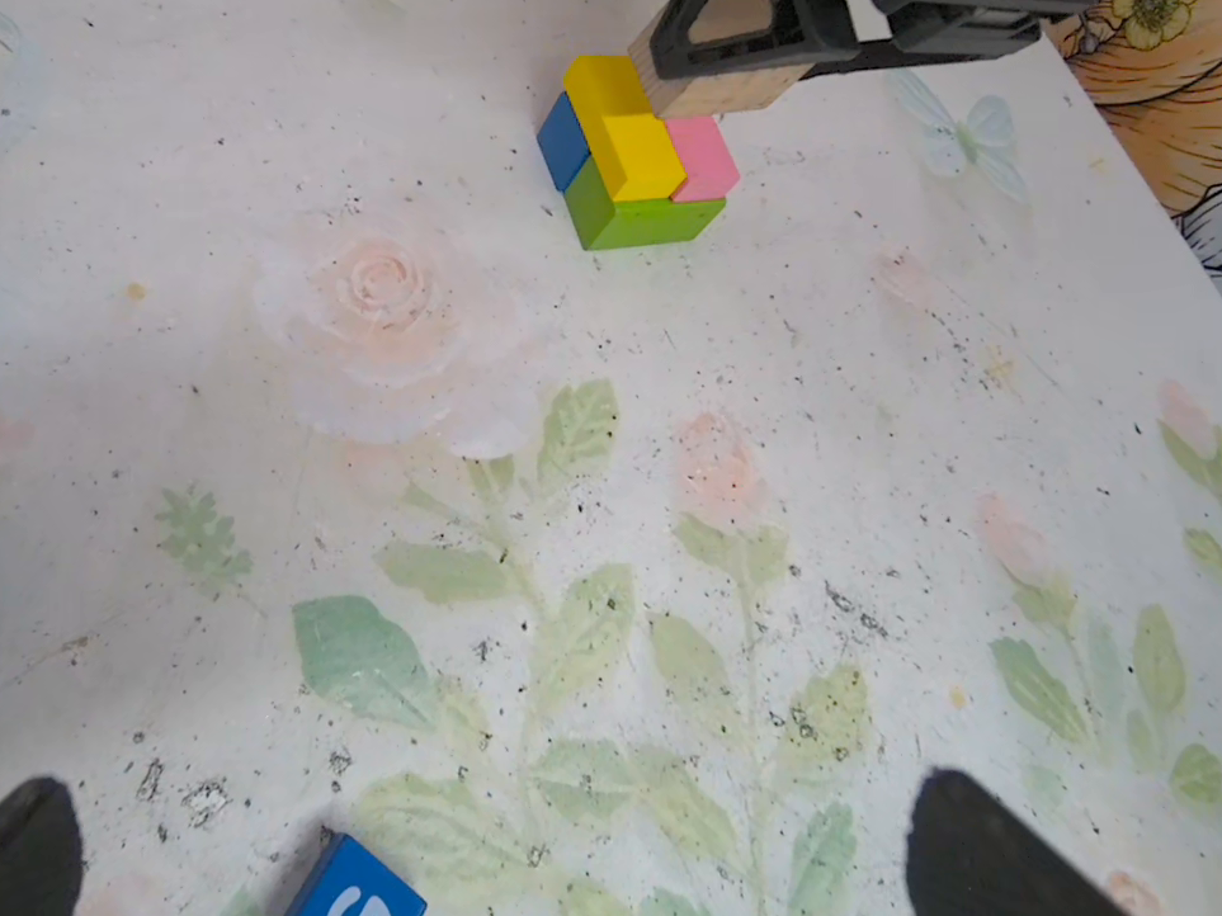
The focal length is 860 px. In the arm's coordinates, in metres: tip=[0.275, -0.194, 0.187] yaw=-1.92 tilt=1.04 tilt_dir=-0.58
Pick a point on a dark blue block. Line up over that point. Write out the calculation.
Dark blue block: at (557, 143)
Where the gripper would land: (268, 868)
Gap right in the picture: about 0.090 m
Gap up in the picture: about 0.258 m
Picture right, in the arm's axes = (cos(yaw), sin(yaw)) = (cos(-1.92), sin(-1.92)) = (-0.342, -0.940)
Picture up, in the arm's axes = (-sin(yaw), cos(yaw)) = (0.940, -0.342)
Move = gap right * picture right + gap up * picture up = 0.090 * (-0.342, -0.940) + 0.258 * (0.940, -0.342) = (0.212, -0.173) m
Target = tip + move = (0.275, -0.194) + (0.212, -0.173) = (0.487, -0.367) m
Distance to move = sqrt(0.212^2 + (-0.173)^2) = 0.274 m
Lined up already (within 0.02 m)? 0.274 >= 0.02, so no
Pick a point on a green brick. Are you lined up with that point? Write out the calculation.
Green brick: at (636, 222)
Where the gripper would land: (268, 868)
Gap right in the picture: about 0.123 m
Gap up in the picture: about 0.221 m
Picture right, in the arm's axes = (cos(yaw), sin(yaw)) = (cos(-1.92), sin(-1.92)) = (-0.342, -0.940)
Picture up, in the arm's axes = (-sin(yaw), cos(yaw)) = (0.940, -0.342)
Move = gap right * picture right + gap up * picture up = 0.123 * (-0.342, -0.940) + 0.221 * (0.940, -0.342) = (0.166, -0.191) m
Target = tip + move = (0.275, -0.194) + (0.166, -0.191) = (0.441, -0.385) m
Distance to move = sqrt(0.166^2 + (-0.191)^2) = 0.253 m
Lined up (within 0.02 m)? 0.253 >= 0.02, so no
